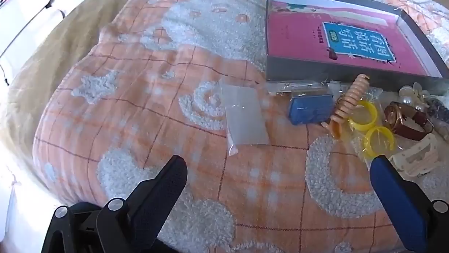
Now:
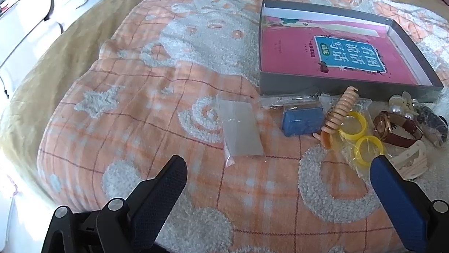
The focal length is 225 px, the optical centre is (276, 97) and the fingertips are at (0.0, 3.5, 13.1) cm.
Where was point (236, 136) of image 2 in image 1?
[240, 123]
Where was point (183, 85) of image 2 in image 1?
[185, 69]
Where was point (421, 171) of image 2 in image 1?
[432, 166]
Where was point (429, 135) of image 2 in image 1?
[439, 128]
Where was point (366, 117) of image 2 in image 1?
[377, 106]
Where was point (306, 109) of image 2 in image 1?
[315, 96]
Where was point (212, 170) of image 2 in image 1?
[214, 160]
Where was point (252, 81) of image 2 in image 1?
[257, 66]
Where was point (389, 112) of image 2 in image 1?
[400, 103]
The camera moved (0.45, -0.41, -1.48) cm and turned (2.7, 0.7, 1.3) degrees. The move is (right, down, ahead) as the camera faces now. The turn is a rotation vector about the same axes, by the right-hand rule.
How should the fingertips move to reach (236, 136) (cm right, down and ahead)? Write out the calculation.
In image 1: (240, 123)
Lens distortion: small
Without the rotation = (240, 123) rotated by (-2.7, -0.7, -1.3) degrees = (238, 135)
Disparity in x = 238 - 236 = 2 px, too small to triangulate
Depth by eye: about 23.8 cm
Right of the camera: about -4.4 cm
Down from the camera: about 4.2 cm
From the fingertips = (right, down, depth) - fingertips = (-4.4, 4.2, 23.8) - (0.0, 3.5, 13.1) = (-4.4, 0.7, 10.7) cm
Is that point where the fingertips would close? no
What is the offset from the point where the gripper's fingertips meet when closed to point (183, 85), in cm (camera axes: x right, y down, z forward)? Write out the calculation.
In image 1: (185, 69)
Lens distortion: small
Without the rotation = (185, 69) rotated by (-2.7, -0.7, -1.3) degrees = (182, 82)
Disparity in y = 82 - 85 = -3 px, too small to triangulate
Depth by eye: about 28.3 cm
Right of the camera: about -12.5 cm
Down from the camera: about -1.7 cm
From the fingertips = (right, down, depth) - fingertips = (-12.5, -1.7, 28.3) - (0.0, 3.5, 13.1) = (-12.5, -5.2, 15.2) cm
Is that point where the fingertips would close? no
